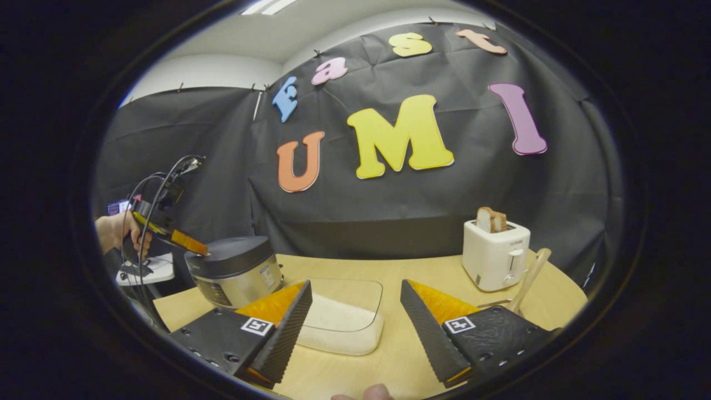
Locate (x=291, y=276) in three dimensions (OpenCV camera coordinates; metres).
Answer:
(-0.243, 0.272, 0.663)

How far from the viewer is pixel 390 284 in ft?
1.69

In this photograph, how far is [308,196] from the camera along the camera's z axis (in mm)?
902

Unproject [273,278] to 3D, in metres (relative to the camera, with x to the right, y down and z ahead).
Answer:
(-0.220, 0.195, 0.446)

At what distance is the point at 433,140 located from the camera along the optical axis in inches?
21.39

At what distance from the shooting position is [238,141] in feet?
3.38

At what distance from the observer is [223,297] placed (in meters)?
0.31

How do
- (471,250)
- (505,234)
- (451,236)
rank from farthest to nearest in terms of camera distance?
1. (451,236)
2. (471,250)
3. (505,234)

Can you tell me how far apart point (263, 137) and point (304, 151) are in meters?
0.46

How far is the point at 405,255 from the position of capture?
692mm

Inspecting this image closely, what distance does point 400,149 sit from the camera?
61.9cm

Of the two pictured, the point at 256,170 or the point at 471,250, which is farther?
the point at 256,170

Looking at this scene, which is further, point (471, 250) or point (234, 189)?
point (234, 189)

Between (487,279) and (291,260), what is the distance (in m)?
0.85

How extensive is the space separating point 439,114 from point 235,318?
743mm

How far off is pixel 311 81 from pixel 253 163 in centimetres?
73.6

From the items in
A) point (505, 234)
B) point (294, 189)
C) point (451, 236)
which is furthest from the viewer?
point (294, 189)

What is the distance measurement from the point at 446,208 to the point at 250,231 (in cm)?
125.9

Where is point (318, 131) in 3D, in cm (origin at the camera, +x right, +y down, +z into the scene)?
(-17.7, -48.9, 82.6)

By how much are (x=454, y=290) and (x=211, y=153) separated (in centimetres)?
149.0

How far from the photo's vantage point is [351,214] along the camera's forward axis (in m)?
0.78

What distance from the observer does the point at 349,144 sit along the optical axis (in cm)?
74.1

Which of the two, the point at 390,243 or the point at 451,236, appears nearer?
the point at 451,236
